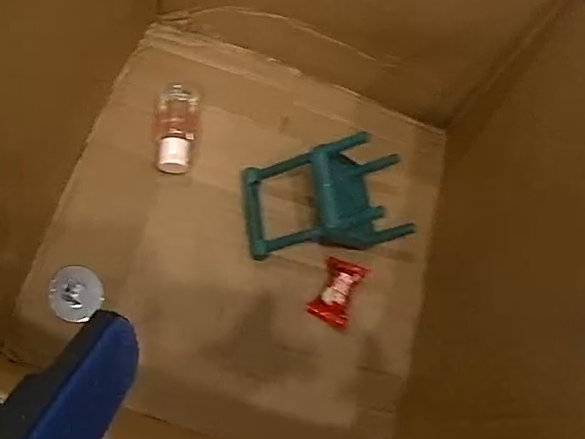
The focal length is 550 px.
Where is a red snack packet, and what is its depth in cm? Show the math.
Pixel: (332, 304)
Endpoints: (324, 320), (349, 262)
Apparent size = √((349 - 324)² + (320 - 262)²) = 63 px
True size ≈ 4.3 cm
Distance from the camera = focal length × true size / apparent size = 550 × 4.3 / 63 = 37.5 cm
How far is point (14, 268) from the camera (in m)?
0.28
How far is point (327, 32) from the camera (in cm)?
40.6
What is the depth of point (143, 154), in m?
0.37
